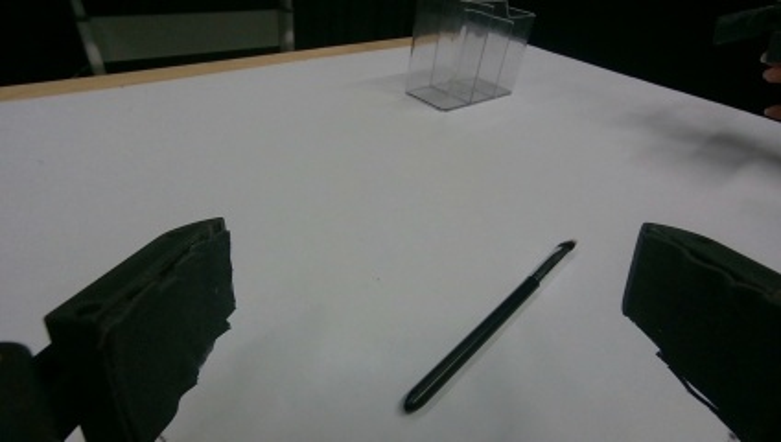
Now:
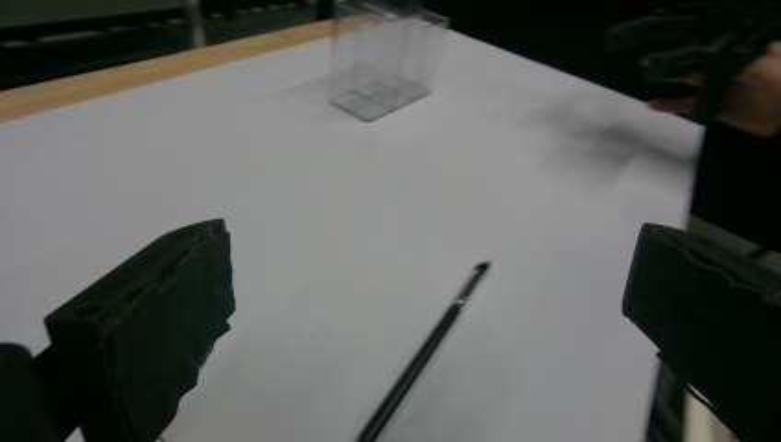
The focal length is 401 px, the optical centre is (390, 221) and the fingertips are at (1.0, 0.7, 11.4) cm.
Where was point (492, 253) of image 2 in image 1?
[577, 235]
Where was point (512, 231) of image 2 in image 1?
[601, 217]
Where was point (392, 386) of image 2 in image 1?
[450, 350]
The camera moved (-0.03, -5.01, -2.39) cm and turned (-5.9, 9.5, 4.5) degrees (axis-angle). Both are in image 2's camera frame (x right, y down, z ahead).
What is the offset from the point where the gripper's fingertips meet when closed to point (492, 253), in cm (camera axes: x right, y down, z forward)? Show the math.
In image 1: (577, 235)
Lens distortion: small
With the camera's turn undone = (577, 235) rotated by (5.9, -9.5, -4.5) degrees = (501, 183)
Parallax in y = 183 - 253 = -70 px
Pixels from centre = 183 - 221 = -38 px
Depth = (focal length × move down - pixels from centre × move ahead) / parallax = (401 × (-5.01) - (-38) × (-2.39)) / (-70) = (-2009.01 - 90.82) / (-70) = -2099.83 / (-70) = 30.0 cm
Right of the camera = (x - centre x) × depth / focal length = (492 - 390) × 30.0 / 401 = 7.6 cm
Down from the camera = (y - centre y) × depth / focal length = (253 - 221) × 30.0 / 401 = 2.4 cm
Offset = (right, down, depth) - fingertips = (7.6, 2.4, 30.0) - (1.0, 0.7, 11.4) = (6.6, 1.7, 18.6) cm
Between the fingers? no
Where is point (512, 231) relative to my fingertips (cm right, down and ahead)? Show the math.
In image 1: (601, 217)
Lens distortion: small
With the camera's turn undone = (601, 217) rotated by (5.9, -9.5, -4.5) degrees = (521, 164)
Parallax in y = 164 - 231 = -67 px
Pixels from centre = 164 - 221 = -57 px
Depth = (focal length × move down - pixels from centre × move ahead) / parallax = (401 × (-5.01) - (-57) × (-2.39)) / (-67) = (-2009.01 - 136.23) / (-67) = -2145.24 / (-67) = 32.0 cm
Right of the camera = (x - centre x) × depth / focal length = (512 - 390) × 32.0 / 401 = 9.7 cm
Down from the camera = (y - centre y) × depth / focal length = (231 - 221) × 32.0 / 401 = 0.8 cm
Offset = (right, down, depth) - fingertips = (9.7, 0.8, 32.0) - (1.0, 0.7, 11.4) = (8.7, 0.1, 20.6) cm
Between the fingers? no
